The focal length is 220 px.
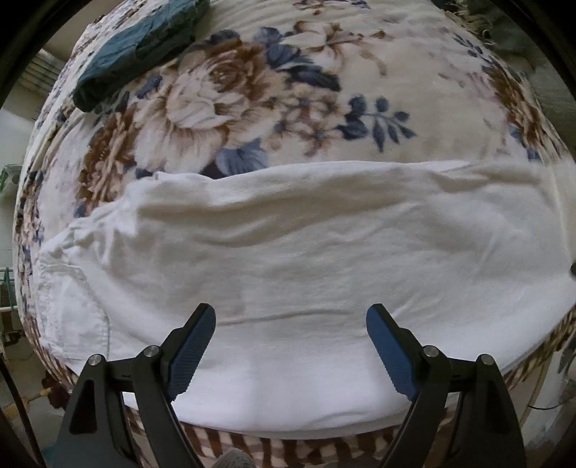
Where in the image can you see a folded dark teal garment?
(137,50)

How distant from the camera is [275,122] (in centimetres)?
17.8

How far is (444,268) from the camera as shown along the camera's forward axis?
157 mm

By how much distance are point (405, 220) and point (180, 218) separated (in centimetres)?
19.3

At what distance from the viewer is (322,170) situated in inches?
6.42

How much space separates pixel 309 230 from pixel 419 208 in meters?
0.09

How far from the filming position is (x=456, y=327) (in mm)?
146

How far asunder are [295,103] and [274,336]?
0.21 metres

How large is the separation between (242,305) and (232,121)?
17.0 centimetres

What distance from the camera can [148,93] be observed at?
204 millimetres

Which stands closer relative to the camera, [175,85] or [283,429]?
[283,429]

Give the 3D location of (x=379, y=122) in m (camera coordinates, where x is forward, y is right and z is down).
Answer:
(0.166, 0.081, -0.109)

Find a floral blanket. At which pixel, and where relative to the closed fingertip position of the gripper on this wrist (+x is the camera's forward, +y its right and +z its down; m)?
(230,94), offset (0.056, -0.062, -0.192)

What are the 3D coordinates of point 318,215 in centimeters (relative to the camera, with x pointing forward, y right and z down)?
(17.1, 2.2, -2.2)

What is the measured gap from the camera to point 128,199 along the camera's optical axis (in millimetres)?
189

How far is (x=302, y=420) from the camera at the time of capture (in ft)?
0.51

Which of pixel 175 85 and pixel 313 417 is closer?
pixel 313 417

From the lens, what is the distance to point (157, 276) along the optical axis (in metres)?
0.18
